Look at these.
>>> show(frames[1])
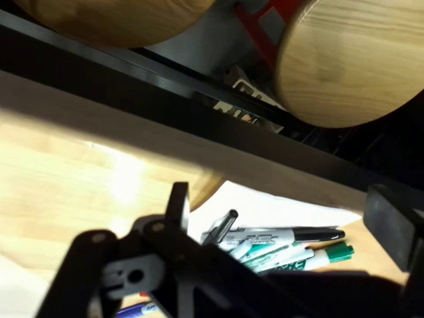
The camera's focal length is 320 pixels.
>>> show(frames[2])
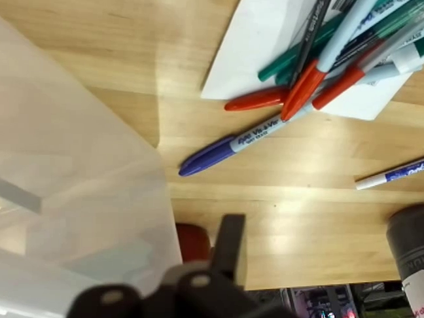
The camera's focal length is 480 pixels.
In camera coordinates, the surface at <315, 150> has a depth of 421 millimetres.
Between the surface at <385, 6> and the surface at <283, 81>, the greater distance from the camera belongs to the surface at <283, 81>.
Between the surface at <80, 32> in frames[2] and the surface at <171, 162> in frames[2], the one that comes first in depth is the surface at <80, 32> in frames[2].
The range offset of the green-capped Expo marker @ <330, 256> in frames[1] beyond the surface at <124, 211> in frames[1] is 86 millimetres.
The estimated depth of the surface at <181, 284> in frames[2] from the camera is 112 millimetres.
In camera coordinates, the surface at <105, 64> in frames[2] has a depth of 305 millimetres.
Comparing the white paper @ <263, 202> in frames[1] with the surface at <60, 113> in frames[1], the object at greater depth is the white paper @ <263, 202> in frames[1].
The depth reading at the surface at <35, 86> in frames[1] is 210 millimetres.
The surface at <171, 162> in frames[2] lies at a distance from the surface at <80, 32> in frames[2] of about 144 millimetres.
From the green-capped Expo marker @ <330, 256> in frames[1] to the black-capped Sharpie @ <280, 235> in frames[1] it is 88 millimetres.
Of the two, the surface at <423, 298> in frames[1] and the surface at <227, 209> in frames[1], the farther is the surface at <227, 209> in frames[1].
